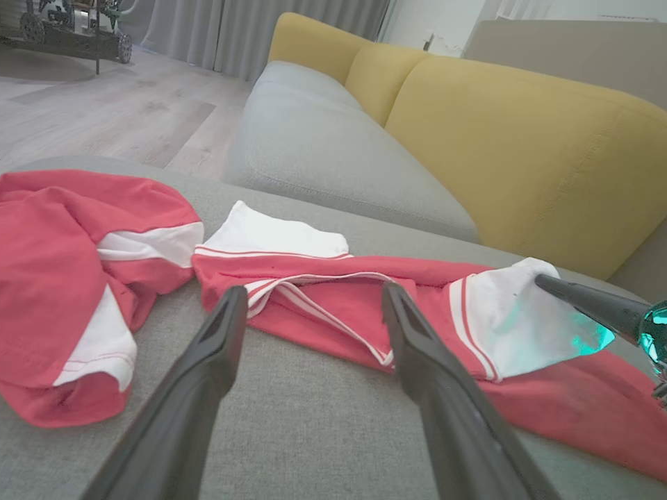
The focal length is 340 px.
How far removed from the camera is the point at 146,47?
278.5cm

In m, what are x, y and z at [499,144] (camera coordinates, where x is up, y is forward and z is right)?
(0.249, 0.811, 0.388)

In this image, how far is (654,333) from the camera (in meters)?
0.22

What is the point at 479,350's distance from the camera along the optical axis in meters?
0.28

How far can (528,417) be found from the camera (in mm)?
255

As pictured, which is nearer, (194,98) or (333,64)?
(194,98)

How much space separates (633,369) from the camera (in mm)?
346

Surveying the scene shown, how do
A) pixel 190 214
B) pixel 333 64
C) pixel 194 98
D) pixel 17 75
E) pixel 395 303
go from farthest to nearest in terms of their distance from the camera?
pixel 333 64 > pixel 194 98 > pixel 17 75 > pixel 190 214 > pixel 395 303

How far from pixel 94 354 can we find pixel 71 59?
8.393 ft

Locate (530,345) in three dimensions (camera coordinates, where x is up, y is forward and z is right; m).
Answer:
(-0.078, 0.287, 0.160)

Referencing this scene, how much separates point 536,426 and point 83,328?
1.011ft

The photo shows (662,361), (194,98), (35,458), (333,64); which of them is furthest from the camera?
(333,64)

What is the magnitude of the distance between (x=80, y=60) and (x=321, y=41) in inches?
60.65

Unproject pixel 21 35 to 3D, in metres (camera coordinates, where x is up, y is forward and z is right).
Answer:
(1.294, 1.791, -1.871)

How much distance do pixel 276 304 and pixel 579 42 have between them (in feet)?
4.23

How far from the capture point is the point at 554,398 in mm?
263

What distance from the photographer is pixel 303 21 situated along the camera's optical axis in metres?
2.24

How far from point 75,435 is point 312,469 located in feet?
0.41

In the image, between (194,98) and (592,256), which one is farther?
(194,98)

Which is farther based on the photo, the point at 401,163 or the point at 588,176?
the point at 401,163

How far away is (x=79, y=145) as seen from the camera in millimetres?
1100

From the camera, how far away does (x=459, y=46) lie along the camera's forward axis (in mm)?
1651

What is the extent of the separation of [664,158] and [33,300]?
91.7 centimetres
